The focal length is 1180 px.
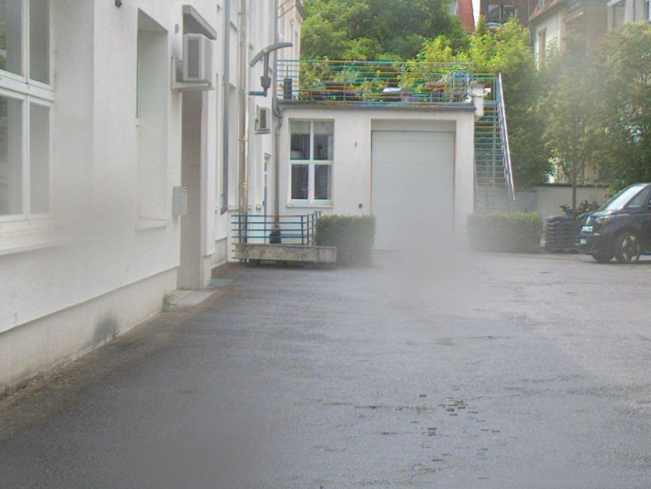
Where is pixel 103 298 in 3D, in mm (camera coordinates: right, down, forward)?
(-1991, 462, 10773)

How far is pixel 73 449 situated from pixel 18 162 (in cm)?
359

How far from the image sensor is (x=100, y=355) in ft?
33.6

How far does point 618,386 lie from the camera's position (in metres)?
8.60

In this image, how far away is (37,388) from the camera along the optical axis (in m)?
8.44

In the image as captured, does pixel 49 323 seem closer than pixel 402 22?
Yes

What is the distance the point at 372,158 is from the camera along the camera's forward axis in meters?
34.1

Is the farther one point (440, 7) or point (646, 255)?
point (440, 7)

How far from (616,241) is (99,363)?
20.0m

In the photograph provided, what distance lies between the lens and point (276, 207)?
33885 millimetres

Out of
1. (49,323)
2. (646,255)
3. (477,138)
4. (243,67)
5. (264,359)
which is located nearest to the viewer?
(49,323)

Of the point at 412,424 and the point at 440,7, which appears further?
the point at 440,7

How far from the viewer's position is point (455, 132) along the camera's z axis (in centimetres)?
3419

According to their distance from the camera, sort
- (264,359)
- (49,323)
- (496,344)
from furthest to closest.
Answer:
(496,344), (264,359), (49,323)

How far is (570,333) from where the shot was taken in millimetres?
12440

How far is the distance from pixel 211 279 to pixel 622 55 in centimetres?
2568

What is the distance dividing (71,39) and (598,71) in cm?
3192

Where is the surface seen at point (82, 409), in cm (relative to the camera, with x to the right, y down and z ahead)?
(-156, 100, 774)

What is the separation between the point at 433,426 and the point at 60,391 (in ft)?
9.27

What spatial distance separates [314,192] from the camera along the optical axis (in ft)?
112

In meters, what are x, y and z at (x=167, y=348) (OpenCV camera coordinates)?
(-1.38, 0.87, 10.51)

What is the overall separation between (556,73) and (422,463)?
1633 inches

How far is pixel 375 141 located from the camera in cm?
3439
